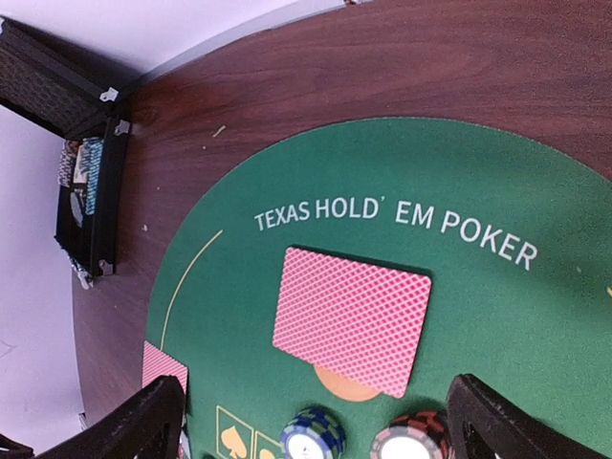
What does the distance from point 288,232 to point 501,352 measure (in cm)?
13.6

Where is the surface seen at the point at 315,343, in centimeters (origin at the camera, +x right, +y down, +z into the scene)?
(0.3, 6.6, 17.7)

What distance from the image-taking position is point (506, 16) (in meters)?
0.12

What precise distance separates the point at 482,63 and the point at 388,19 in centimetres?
6.6

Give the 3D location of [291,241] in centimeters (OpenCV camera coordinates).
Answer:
(-1.2, 0.9, 19.5)

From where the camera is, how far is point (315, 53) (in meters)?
0.20

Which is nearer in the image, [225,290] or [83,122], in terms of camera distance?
[225,290]

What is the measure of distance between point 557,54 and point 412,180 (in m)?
0.10

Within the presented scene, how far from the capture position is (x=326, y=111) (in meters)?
0.19

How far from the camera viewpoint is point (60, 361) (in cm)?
53.3

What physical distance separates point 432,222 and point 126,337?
37.9 centimetres

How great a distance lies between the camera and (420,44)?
0.15 metres

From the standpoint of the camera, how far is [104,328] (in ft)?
1.31

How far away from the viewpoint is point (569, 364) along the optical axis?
0.10 meters

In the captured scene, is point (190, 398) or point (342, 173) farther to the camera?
point (190, 398)

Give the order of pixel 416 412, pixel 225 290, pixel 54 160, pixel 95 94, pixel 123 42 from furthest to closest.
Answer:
pixel 54 160, pixel 95 94, pixel 123 42, pixel 225 290, pixel 416 412

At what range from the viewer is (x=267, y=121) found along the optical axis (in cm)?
21.6

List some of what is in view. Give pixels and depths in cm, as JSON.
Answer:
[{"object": "orange disc", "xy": [343, 385], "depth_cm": 16.6}]
